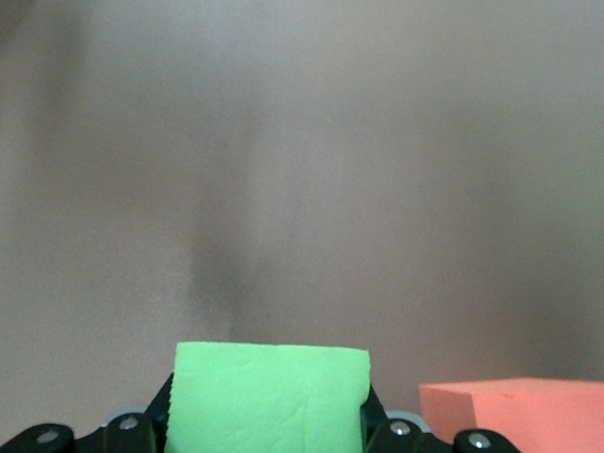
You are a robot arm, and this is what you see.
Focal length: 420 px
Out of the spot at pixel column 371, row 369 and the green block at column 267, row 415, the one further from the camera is the spot at pixel column 371, row 369.
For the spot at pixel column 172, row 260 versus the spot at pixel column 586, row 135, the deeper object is the spot at pixel column 586, row 135.
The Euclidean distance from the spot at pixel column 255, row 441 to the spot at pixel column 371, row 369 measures 11 cm.
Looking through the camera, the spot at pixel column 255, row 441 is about 11 cm away.
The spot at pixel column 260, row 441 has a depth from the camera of 11 cm.
